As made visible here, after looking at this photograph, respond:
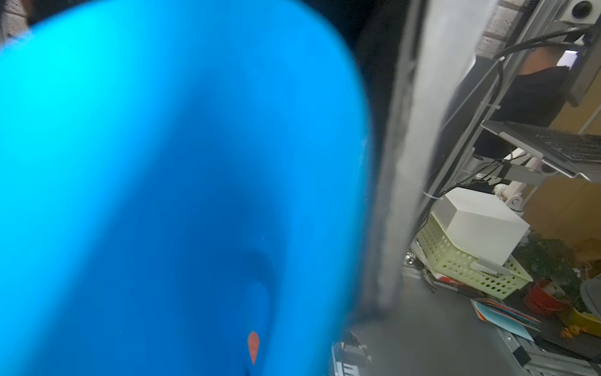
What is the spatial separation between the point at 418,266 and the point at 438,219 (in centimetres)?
12.8

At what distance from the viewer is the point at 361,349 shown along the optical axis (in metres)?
0.57

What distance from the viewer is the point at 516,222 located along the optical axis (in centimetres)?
79.3

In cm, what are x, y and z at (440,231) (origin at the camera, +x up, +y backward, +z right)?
(-10.5, -81.5, 34.5)

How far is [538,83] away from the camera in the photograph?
2.073 ft

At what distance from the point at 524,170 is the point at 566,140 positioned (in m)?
0.10

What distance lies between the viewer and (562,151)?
601mm

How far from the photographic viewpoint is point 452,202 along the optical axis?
0.80 meters

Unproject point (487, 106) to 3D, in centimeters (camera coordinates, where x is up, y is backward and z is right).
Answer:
(14.6, -65.5, 35.7)

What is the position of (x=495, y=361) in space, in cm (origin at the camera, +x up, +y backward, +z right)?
(-34.1, -68.2, 40.1)

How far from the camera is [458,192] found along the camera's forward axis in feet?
2.85

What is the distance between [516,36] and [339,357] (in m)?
0.63

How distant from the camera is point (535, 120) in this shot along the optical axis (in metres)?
0.69

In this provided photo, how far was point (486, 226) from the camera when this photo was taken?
79.5cm

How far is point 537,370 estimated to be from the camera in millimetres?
705
